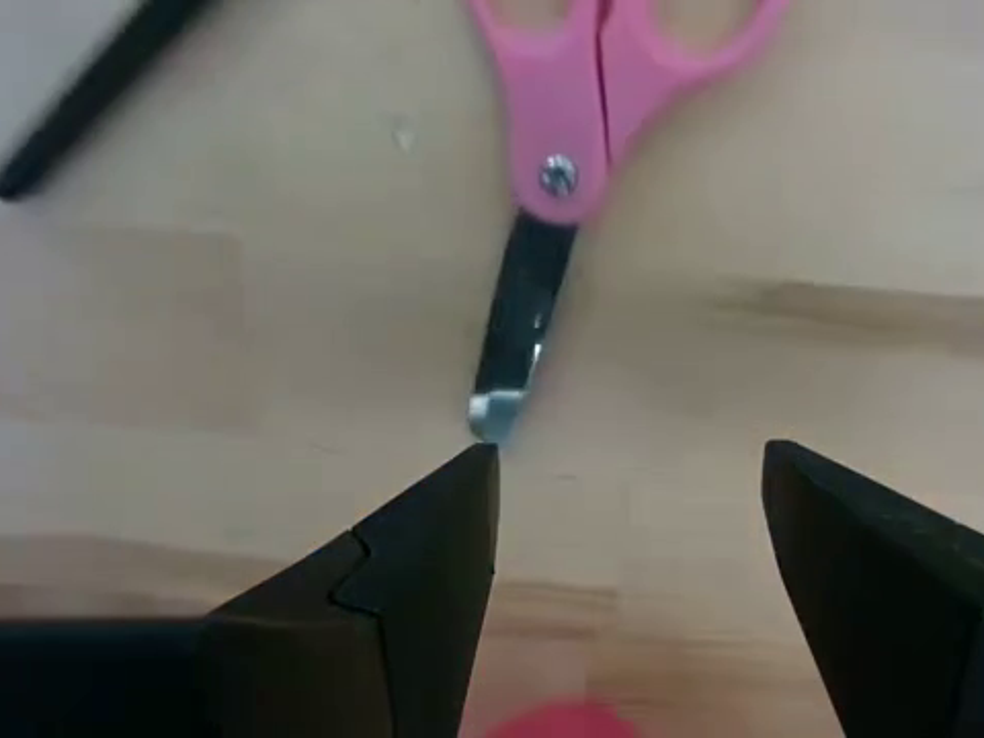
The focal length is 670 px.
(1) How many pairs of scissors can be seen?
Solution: There is one pair of scissors.
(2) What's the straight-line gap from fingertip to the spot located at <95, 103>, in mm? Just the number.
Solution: 123
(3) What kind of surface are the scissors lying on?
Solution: A light wooden surface
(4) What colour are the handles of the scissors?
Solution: The scissors' handles are pink.
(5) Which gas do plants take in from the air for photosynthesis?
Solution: Carbon dioxide
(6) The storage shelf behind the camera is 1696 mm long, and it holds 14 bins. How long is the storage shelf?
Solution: The storage shelf is 1696 mm long.
